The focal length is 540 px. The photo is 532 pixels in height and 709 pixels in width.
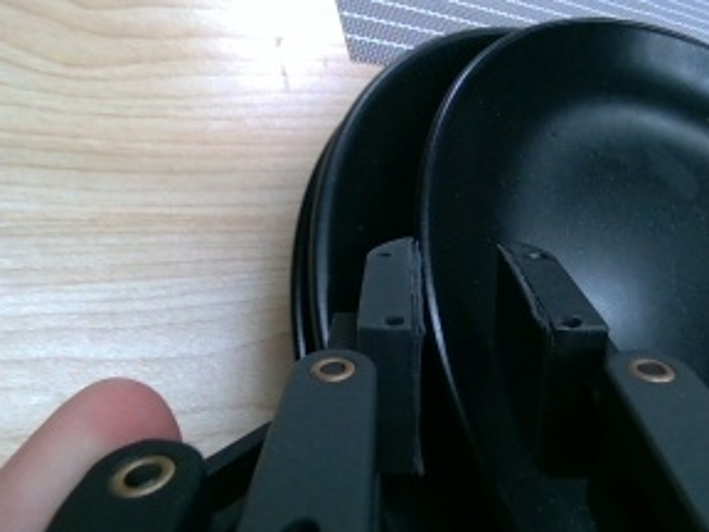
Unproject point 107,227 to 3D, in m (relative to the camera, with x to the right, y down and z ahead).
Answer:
(-0.059, -0.009, 0.136)

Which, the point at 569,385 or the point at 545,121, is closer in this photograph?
the point at 569,385

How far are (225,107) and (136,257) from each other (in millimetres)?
57

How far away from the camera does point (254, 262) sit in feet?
0.473

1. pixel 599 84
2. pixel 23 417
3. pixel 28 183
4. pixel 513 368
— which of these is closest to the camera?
pixel 513 368

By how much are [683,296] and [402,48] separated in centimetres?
13.9

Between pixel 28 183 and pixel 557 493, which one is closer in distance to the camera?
pixel 557 493

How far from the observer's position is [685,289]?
0.170m

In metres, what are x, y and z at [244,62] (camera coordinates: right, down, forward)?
(-0.035, -0.066, 0.176)

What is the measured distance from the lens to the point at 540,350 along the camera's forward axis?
0.249ft

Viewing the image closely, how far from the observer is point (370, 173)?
0.123m

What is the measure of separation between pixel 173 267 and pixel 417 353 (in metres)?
0.078

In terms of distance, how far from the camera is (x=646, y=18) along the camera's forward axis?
0.305 metres

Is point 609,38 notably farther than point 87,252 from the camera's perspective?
Yes

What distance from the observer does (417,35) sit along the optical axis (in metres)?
0.216

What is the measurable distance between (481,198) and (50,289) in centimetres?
11.2

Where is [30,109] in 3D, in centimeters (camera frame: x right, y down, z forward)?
(-8.2, -4.0, 14.4)

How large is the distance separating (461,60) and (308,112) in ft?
0.170

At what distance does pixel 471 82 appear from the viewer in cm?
15.3

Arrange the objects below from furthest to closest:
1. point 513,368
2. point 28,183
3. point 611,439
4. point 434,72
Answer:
point 434,72 > point 28,183 > point 513,368 > point 611,439

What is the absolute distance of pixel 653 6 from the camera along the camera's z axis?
32.0 centimetres

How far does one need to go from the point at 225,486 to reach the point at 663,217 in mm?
175

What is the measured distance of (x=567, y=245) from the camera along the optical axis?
16.4 centimetres
